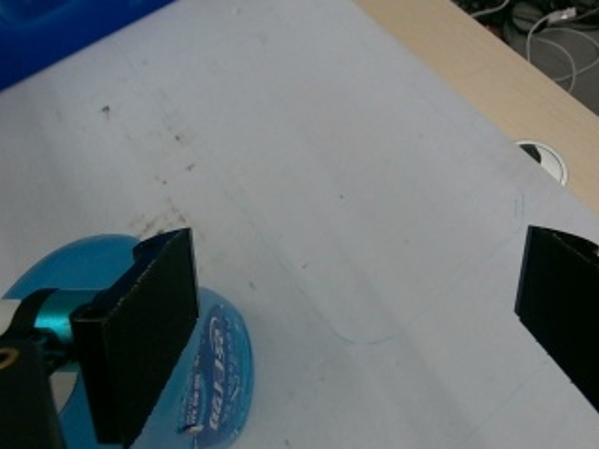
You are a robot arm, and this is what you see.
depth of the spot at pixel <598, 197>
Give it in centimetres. 31.4
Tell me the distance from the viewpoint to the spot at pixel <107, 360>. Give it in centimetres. 6.5
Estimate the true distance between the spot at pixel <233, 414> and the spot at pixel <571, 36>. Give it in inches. 58.7
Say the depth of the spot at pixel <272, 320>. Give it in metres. 0.278
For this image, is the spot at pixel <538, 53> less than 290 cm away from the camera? yes
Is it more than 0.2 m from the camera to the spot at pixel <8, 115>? yes
